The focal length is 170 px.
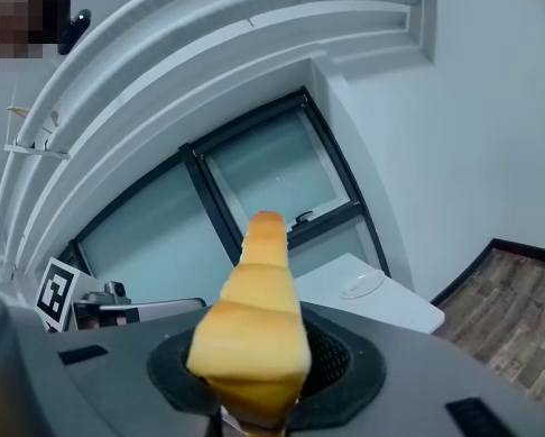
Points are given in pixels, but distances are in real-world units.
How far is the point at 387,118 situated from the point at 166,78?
3.864 feet

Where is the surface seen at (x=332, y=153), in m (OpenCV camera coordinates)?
(0.383, -0.416, 1.014)

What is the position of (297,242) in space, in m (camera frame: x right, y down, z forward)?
(0.163, 0.152, 1.078)

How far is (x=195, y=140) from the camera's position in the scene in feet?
3.378

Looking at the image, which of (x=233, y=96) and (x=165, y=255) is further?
(x=165, y=255)

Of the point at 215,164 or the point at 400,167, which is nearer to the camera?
the point at 400,167

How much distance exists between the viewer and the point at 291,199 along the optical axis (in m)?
1.110

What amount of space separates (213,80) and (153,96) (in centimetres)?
35.1

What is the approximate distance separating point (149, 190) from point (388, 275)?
1.889 metres

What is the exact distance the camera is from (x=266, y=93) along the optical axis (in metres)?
0.902

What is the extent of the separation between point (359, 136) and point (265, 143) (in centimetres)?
58.8

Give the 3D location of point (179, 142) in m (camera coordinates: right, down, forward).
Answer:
(-0.589, -0.491, 0.951)

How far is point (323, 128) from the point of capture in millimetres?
997

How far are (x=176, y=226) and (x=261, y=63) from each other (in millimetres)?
1161

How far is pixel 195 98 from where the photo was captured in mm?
738

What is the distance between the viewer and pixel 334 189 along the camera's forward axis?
109.7 cm

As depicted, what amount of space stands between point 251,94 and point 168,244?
1159 mm

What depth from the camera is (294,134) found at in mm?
1064

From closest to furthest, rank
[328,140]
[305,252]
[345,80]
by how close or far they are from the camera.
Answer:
[345,80] → [328,140] → [305,252]

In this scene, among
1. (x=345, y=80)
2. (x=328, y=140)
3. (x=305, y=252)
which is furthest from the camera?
(x=305, y=252)

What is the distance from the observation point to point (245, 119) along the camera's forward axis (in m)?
1.007

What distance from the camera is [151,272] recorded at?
116.5cm

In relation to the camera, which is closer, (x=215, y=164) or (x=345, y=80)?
(x=345, y=80)
